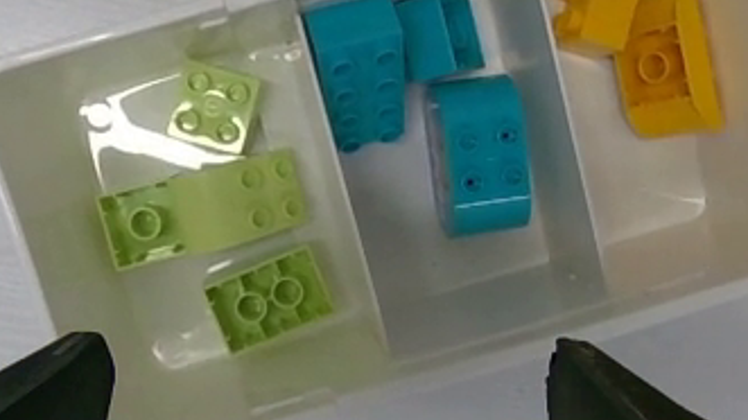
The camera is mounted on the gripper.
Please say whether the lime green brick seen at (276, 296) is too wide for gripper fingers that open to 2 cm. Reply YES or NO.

YES

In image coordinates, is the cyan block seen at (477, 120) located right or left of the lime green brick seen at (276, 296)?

right

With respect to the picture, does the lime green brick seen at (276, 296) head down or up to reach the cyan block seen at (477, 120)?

up

